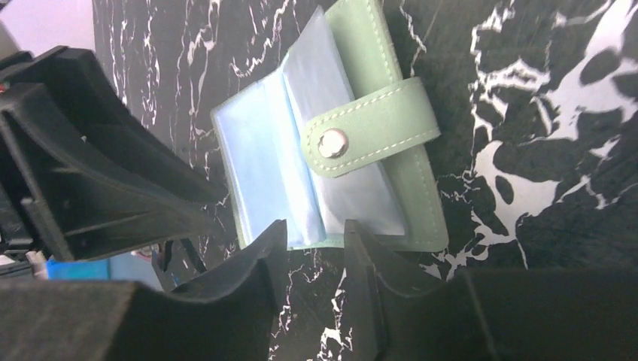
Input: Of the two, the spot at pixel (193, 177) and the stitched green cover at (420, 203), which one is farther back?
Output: the spot at pixel (193, 177)
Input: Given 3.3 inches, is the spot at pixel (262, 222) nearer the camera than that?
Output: no
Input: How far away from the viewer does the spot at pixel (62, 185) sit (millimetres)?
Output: 169 millimetres
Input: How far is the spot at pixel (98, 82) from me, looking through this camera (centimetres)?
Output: 18.9 centimetres
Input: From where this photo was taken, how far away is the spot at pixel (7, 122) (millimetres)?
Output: 135 millimetres
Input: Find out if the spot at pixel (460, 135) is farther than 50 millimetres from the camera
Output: yes
